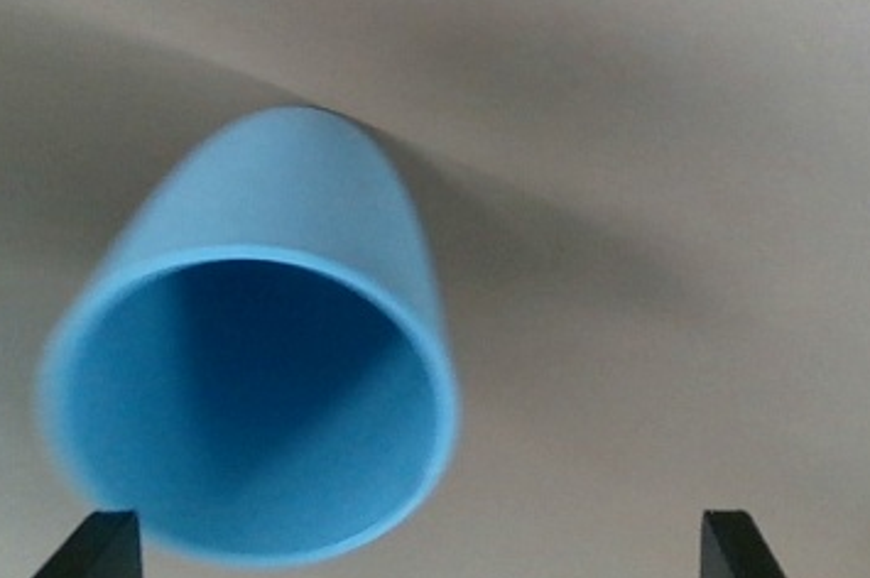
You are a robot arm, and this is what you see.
Depth-wise, along the approach, the small light-blue plastic cup at pixel x=310, y=449 lies in front of the fingers by 2 inches.
To line up with the small light-blue plastic cup at pixel x=310, y=449, the gripper must shift left.
